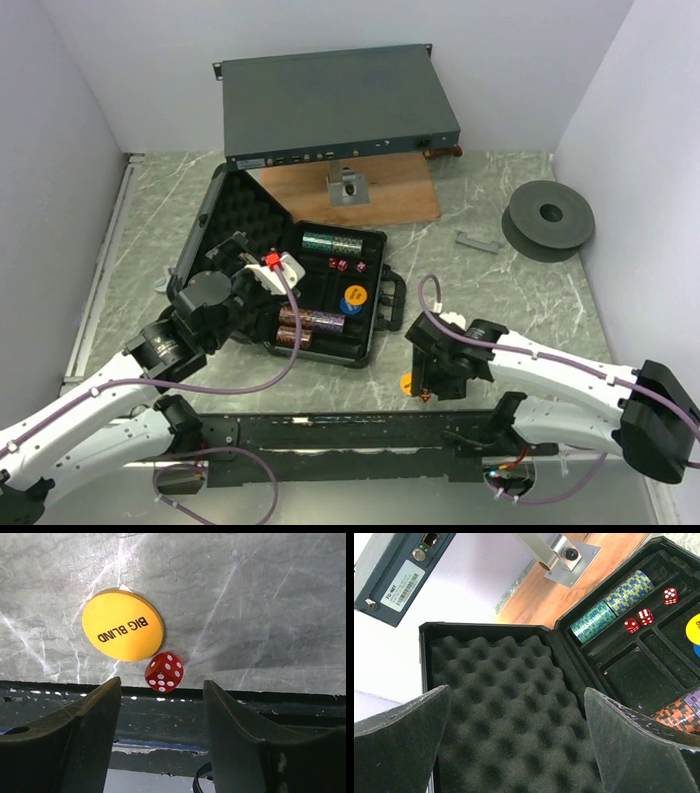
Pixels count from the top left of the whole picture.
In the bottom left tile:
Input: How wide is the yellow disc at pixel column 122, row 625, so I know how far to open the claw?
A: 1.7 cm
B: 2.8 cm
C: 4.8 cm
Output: C: 4.8 cm
